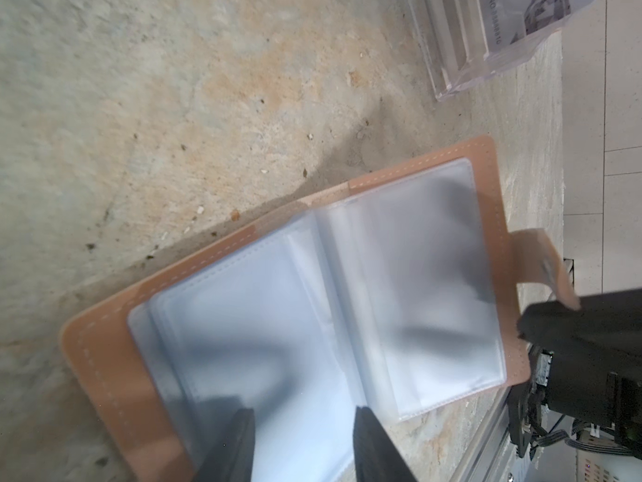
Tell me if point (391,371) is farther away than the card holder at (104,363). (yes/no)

Yes

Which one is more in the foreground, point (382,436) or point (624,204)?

point (382,436)

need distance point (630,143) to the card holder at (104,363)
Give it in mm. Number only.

748

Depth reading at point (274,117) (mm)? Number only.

114

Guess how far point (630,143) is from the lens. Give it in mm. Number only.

542

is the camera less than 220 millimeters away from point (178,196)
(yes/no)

Yes

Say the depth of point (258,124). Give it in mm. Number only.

109

